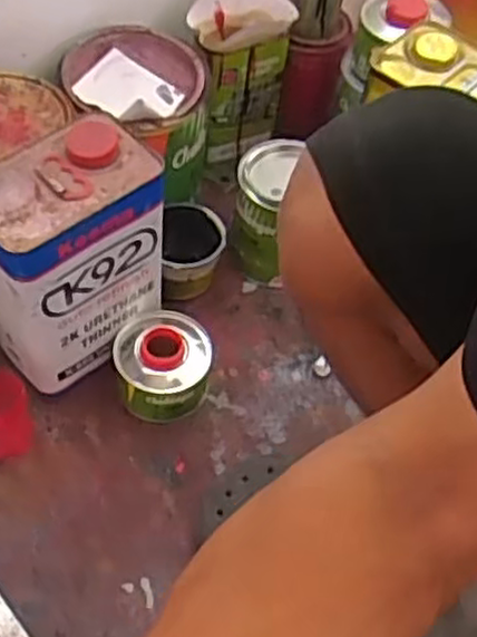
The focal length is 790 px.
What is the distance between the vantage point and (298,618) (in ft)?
1.05

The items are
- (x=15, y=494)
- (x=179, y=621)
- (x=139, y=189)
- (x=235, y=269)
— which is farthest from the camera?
(x=235, y=269)

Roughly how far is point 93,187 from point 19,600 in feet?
1.27

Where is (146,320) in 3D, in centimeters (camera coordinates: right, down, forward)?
(-9.8, 0.3, 83.1)

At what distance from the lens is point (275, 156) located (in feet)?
2.99

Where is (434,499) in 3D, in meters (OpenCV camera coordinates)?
(0.075, 0.071, 0.315)

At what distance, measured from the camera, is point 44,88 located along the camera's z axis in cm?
80.8

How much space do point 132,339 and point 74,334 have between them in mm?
74

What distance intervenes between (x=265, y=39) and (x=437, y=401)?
709 millimetres

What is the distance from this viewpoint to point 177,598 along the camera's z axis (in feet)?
1.08

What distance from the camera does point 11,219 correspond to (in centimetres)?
66.2

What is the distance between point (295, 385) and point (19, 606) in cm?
37.3

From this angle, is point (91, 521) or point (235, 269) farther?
point (235, 269)

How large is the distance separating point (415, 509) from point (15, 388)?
515 millimetres

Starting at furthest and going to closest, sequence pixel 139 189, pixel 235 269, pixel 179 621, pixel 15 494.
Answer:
1. pixel 235 269
2. pixel 15 494
3. pixel 139 189
4. pixel 179 621

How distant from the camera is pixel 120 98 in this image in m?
0.84

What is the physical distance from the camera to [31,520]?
2.508 feet

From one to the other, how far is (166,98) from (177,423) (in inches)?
13.64

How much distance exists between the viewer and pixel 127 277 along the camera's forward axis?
778 mm

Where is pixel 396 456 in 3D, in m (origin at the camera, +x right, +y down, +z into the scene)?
(0.061, 0.054, 0.315)

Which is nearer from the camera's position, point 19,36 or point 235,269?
point 19,36

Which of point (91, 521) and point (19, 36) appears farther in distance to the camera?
point (19, 36)

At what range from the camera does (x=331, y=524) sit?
0.32 m
